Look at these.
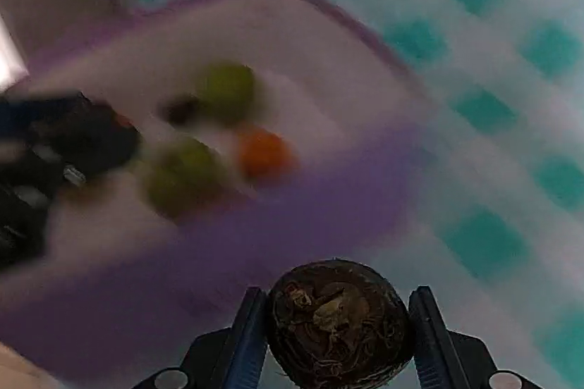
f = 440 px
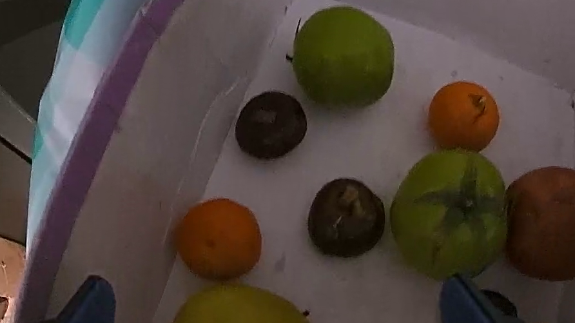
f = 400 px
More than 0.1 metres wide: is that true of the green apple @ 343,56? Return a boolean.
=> false
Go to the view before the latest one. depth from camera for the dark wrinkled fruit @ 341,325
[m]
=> 0.103 metres.
